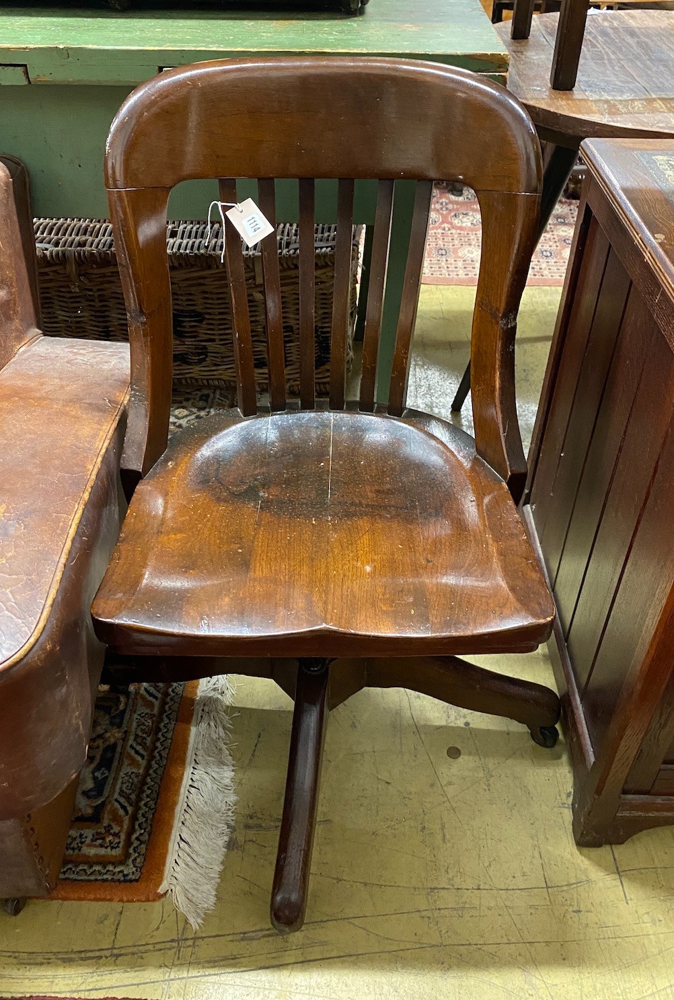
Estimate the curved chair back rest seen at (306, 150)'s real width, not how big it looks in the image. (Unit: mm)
About 440 mm, judging by the image.
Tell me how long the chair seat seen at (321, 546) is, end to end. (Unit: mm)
Somewhere around 411 mm.
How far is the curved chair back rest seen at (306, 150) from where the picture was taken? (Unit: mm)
Around 1210 mm.
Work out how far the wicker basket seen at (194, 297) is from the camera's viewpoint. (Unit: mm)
It's 1889 mm away.
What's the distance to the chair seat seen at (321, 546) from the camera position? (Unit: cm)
It's about 116.3 cm away.
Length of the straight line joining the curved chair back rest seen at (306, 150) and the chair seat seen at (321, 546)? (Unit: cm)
Around 41.4 cm.
